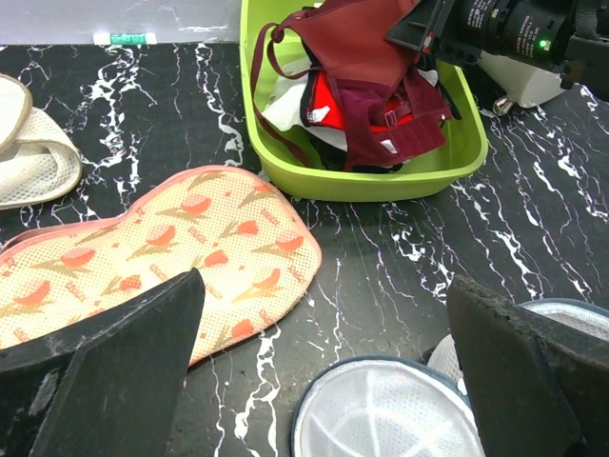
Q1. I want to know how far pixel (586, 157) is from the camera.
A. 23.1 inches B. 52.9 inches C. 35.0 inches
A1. A.

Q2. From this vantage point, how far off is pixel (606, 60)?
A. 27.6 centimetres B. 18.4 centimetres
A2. A.

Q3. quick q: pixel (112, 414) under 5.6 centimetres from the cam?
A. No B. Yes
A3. A.

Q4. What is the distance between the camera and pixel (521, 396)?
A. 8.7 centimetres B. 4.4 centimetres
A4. A.

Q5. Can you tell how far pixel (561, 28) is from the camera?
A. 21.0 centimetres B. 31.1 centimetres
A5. B.

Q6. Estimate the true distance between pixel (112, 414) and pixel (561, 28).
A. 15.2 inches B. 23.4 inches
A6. A.

